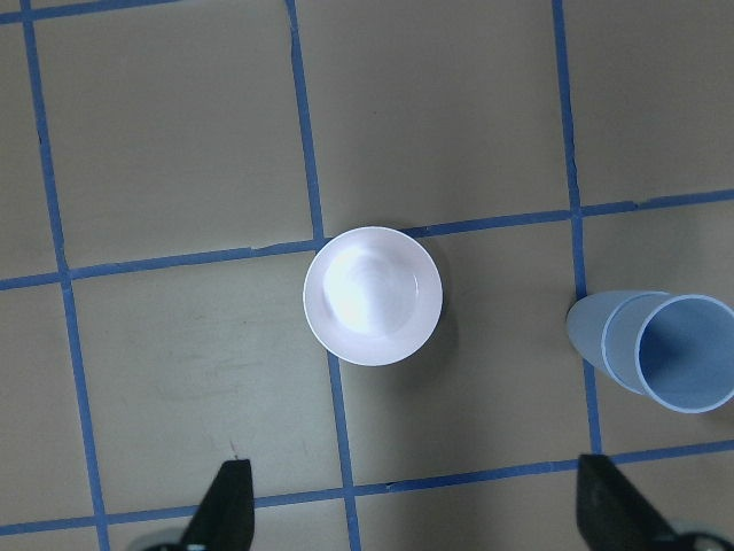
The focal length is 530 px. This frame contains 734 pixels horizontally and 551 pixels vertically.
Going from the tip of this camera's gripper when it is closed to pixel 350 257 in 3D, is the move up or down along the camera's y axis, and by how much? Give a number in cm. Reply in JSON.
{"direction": "up", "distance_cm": 7.6}

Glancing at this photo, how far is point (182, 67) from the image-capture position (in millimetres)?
488

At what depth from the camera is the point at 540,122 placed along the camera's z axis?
1.615 feet

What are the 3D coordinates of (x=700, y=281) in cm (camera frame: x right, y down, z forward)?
(31.2, 0.4, 50.1)

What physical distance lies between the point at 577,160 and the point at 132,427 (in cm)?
48.9

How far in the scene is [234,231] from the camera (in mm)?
497

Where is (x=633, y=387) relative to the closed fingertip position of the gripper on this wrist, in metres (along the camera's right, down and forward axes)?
(0.172, 0.019, 0.212)

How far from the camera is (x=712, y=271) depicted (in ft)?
1.643

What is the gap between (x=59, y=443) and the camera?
0.507m

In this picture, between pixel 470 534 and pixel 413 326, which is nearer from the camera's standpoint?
pixel 413 326

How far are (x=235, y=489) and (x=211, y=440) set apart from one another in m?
0.410

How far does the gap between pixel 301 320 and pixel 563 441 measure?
276 mm

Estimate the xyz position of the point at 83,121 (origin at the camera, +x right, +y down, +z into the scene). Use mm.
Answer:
(-265, -145, 490)

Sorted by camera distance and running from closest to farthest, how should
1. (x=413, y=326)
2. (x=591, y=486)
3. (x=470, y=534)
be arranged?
(x=591, y=486)
(x=413, y=326)
(x=470, y=534)

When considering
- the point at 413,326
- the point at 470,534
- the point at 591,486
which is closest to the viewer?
the point at 591,486

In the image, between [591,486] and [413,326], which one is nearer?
[591,486]

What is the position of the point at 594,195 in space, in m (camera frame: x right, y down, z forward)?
(0.210, -0.076, 0.496)

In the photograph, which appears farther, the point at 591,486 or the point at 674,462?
the point at 674,462

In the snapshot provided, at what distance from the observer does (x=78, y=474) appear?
509mm

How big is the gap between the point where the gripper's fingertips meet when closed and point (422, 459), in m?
0.371

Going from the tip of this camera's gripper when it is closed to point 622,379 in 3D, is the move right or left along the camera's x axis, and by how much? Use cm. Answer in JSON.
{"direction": "right", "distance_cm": 17.0}

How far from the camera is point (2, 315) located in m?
0.500

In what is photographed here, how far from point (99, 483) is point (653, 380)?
508 mm

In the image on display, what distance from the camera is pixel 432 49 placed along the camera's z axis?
488mm

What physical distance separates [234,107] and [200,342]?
0.222 meters

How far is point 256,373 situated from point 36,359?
0.685ft

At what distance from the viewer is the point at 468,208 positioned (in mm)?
496
